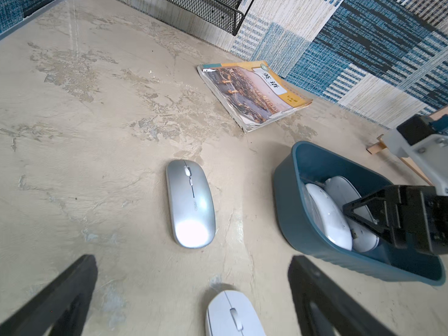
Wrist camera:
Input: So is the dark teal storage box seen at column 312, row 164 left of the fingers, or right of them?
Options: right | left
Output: right
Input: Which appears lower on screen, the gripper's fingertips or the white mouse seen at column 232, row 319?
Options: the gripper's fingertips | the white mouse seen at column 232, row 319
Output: the white mouse seen at column 232, row 319
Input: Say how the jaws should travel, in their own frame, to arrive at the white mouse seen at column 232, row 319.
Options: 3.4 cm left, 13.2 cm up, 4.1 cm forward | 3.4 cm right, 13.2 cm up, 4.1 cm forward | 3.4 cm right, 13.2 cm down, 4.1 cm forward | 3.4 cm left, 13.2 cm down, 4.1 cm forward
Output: 3.4 cm right, 13.2 cm down, 4.1 cm forward
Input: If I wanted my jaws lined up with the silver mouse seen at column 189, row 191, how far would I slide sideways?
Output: 0.7 cm left
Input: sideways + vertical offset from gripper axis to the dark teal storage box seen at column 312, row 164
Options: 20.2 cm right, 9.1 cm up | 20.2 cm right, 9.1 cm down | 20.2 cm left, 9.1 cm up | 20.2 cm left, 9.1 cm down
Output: 20.2 cm right, 9.1 cm down
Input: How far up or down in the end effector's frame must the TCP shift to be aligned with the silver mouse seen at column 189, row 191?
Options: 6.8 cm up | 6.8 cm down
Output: 6.8 cm down
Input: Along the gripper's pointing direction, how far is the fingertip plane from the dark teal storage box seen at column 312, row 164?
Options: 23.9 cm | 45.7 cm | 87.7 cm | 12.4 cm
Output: 23.9 cm
